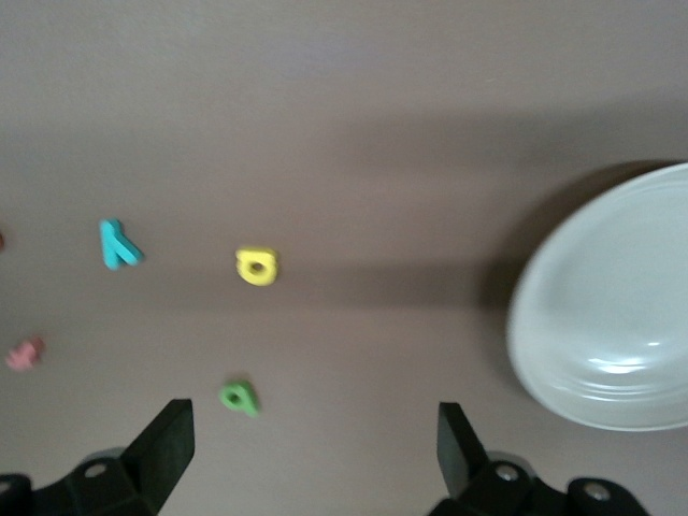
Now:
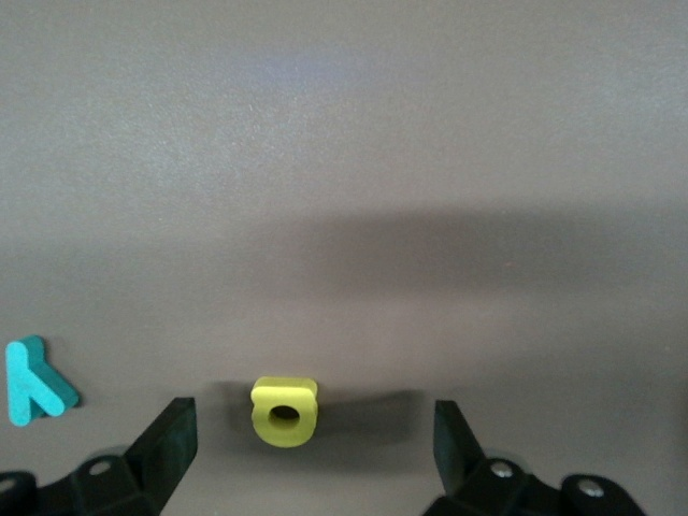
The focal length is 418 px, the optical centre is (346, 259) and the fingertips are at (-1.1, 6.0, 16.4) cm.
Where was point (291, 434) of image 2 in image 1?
[260, 278]
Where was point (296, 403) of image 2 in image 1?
[264, 262]
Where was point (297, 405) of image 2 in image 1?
[264, 263]
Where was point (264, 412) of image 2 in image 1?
[244, 264]
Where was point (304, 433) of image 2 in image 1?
[269, 279]
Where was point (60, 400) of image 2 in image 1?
[133, 256]
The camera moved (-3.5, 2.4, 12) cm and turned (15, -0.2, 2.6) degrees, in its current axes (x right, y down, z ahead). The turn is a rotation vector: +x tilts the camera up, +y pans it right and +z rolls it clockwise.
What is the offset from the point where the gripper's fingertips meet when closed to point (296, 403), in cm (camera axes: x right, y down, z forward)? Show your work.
Same point in image 1: (264, 262)
Lens distortion: small
Corrected for the turn = (264, 262) rotated by (-15, 0.2, -2.6) degrees = (265, 378)
Disparity in x = 265 - 296 = -31 px
Pixels from centre = 265 - 346 = -81 px
Depth = (focal length × move right - pixels from centre × move ahead) / disparity = (418 × (-3.5) - (-81) × 12) / (-31) = (-1463 - (-972)) / (-31) = -491 / (-31) = 15.8 cm
Right of the camera = (x - centre x) × depth / focal length = (296 - 346) × 15.8 / 418 = -1.9 cm
Down from the camera = (y - centre y) × depth / focal length = (403 - 259) × 15.8 / 418 = 5.4 cm
From the fingertips = (right, down, depth) - fingertips = (-1.9, 5.4, 15.8) - (-1.1, 6.0, 16.4) = (-0.8, -0.6, -0.6) cm
Would the fingertips close on that exact spot? yes
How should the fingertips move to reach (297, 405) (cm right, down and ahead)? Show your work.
Same point in image 1: (264, 263)
Lens distortion: small
Corrected for the turn = (264, 263) rotated by (-15, 0.2, -2.6) degrees = (265, 379)
Disparity in x = 265 - 297 = -32 px
Pixels from centre = 265 - 346 = -81 px
Depth = (focal length × move right - pixels from centre × move ahead) / disparity = (418 × (-3.5) - (-81) × 12) / (-32) = (-1463 - (-972)) / (-32) = -491 / (-32) = 15.3 cm
Right of the camera = (x - centre x) × depth / focal length = (297 - 346) × 15.3 / 418 = -1.8 cm
Down from the camera = (y - centre y) × depth / focal length = (405 - 259) × 15.3 / 418 = 5.3 cm
From the fingertips = (right, down, depth) - fingertips = (-1.8, 5.3, 15.3) - (-1.1, 6.0, 16.4) = (-0.7, -0.7, -1.1) cm
Would the fingertips close on that exact spot? yes
